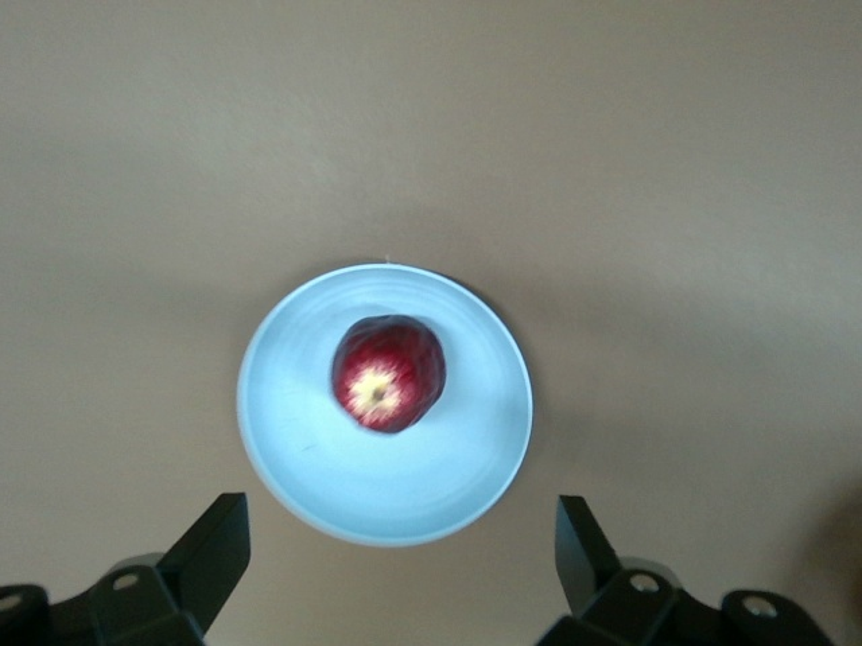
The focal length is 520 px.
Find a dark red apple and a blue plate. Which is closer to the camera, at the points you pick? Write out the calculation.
Dark red apple: at (387, 366), depth ≈ 28.6 cm
Blue plate: at (369, 487), depth ≈ 38.4 cm
Comparison: 28.6 < 38.4
Closer to the camera: dark red apple
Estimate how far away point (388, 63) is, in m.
0.332
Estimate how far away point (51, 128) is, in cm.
34.9
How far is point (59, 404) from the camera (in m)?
0.390
